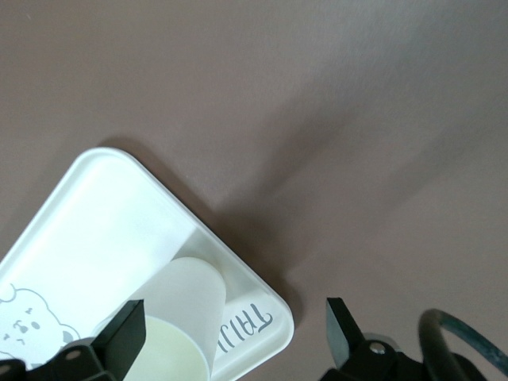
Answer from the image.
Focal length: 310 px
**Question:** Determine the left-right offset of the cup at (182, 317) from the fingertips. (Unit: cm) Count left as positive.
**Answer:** 3.1

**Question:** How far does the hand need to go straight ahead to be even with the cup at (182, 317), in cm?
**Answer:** 0.7

